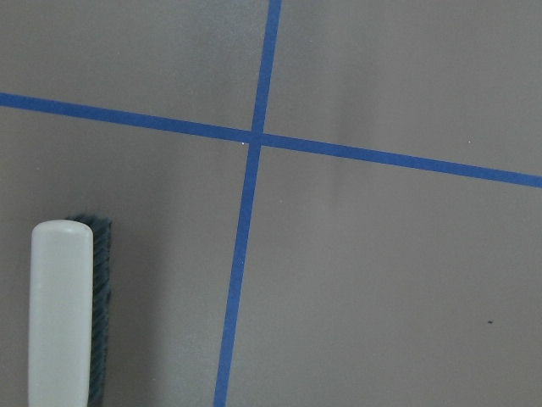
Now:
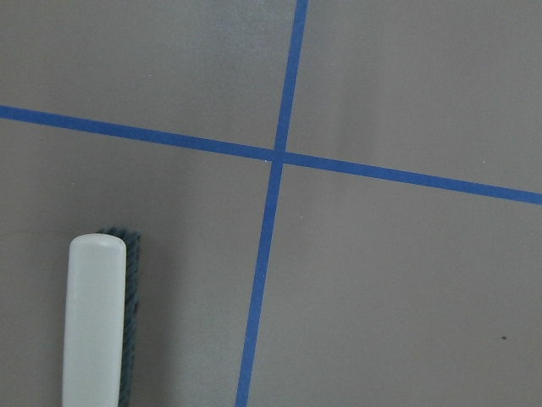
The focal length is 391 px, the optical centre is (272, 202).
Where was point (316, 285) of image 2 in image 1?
[297, 271]
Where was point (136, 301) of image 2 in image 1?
[108, 291]
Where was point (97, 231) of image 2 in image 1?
[64, 217]
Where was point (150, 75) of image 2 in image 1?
[118, 52]
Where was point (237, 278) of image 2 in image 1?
[215, 266]
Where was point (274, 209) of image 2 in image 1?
[253, 193]
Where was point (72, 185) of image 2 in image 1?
[37, 170]
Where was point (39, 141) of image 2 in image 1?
[1, 123]
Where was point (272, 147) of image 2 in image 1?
[249, 129]
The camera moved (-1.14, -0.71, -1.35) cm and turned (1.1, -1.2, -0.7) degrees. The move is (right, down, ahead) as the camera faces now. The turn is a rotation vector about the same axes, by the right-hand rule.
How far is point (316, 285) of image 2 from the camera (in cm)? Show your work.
Same point in image 1: (297, 271)
Lens distortion: small
Without the rotation = (297, 271) rotated by (-1.1, 1.2, 0.7) degrees = (304, 279)
Parallax in x = 304 − 316 = -12 px
Pixels from centre = 304 − 272 = 32 px
Depth = (focal length × move right − pixels from centre × move ahead) ÷ parallax = (391 × (-1.14) − 32 × (-1.35)) ÷ (-12) = (-445.74 − (-43.2)) ÷ (-12) = -402.54 ÷ (-12) = 33.5 cm
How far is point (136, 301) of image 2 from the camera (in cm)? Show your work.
Same point in image 1: (108, 291)
Lens distortion: small
Without the rotation = (108, 291) rotated by (-1.1, 1.2, 0.7) degrees = (116, 296)
Parallax in x = 116 − 136 = -20 px
Pixels from centre = 116 − 272 = -156 px
Depth = (focal length × move right − pixels from centre × move ahead) ÷ parallax = (391 × (-1.14) − (-156) × (-1.35)) ÷ (-20) = (-445.74 − 210.6) ÷ (-20) = -656.34 ÷ (-20) = 32.8 cm
